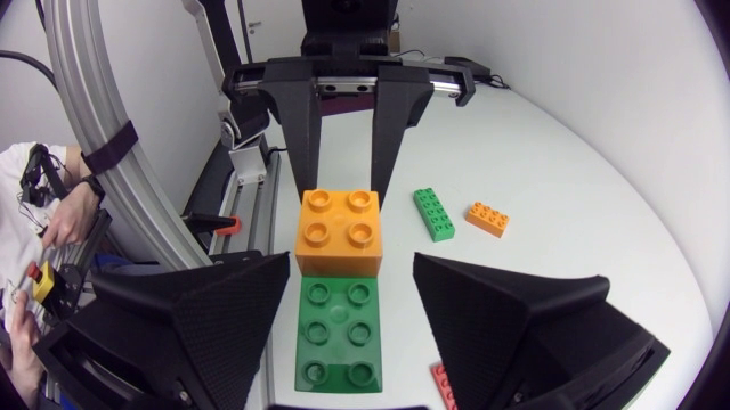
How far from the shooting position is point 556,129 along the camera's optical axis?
613mm

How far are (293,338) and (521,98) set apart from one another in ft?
3.435

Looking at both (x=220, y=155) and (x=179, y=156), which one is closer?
(x=179, y=156)

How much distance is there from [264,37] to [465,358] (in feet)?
9.614

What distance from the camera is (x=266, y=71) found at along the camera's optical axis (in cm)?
13.2

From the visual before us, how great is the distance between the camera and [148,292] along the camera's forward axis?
0.041 m

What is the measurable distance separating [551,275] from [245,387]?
0.388 meters

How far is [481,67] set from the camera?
93.2cm

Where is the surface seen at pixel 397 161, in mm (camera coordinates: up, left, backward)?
(62, -84, -516)

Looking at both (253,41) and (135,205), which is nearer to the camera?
(135,205)

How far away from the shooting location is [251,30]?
218.3cm

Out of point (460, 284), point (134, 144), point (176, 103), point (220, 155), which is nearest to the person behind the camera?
point (460, 284)

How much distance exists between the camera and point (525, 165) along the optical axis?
18.88 inches

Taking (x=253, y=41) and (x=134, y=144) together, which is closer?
(x=134, y=144)

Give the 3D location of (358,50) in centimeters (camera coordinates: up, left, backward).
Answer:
(7.9, -0.2, -13.1)

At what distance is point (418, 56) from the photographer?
4.299ft

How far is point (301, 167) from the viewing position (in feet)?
0.428

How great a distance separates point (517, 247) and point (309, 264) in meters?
0.347

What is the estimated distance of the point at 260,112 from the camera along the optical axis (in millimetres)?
409

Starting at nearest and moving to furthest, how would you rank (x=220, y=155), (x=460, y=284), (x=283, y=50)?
(x=460, y=284) → (x=220, y=155) → (x=283, y=50)

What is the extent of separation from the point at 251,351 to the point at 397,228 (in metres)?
0.321

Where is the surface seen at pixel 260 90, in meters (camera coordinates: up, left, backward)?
(0.057, 0.053, -0.131)

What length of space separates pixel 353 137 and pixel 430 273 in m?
0.533
